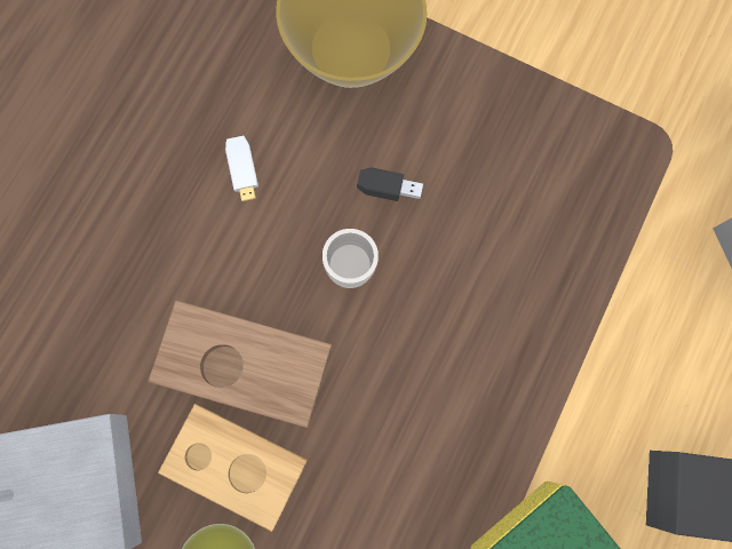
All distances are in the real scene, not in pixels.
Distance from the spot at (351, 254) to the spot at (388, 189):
4.3 centimetres
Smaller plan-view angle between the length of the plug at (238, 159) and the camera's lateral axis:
77°
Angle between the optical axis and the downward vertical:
12°
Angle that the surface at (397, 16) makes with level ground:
67°
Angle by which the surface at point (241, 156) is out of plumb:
90°
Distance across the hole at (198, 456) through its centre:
1.4 centimetres
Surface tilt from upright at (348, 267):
90°
